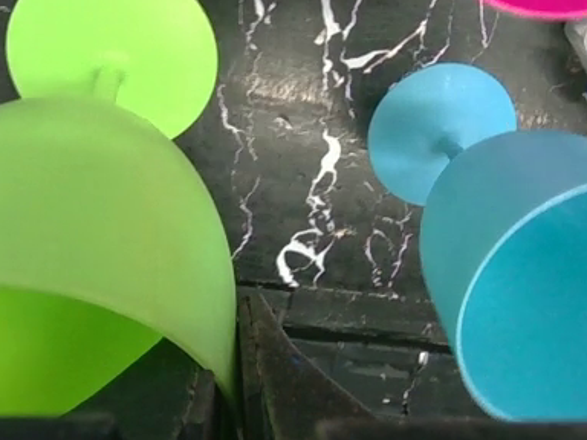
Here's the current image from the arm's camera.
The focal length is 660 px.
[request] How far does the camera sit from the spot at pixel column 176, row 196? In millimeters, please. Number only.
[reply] 113
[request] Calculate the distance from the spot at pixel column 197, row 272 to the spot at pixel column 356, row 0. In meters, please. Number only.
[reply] 0.239
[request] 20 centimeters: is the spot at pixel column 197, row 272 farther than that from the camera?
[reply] Nope.
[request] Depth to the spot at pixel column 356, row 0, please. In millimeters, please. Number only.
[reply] 311
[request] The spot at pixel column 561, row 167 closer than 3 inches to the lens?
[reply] Nope.
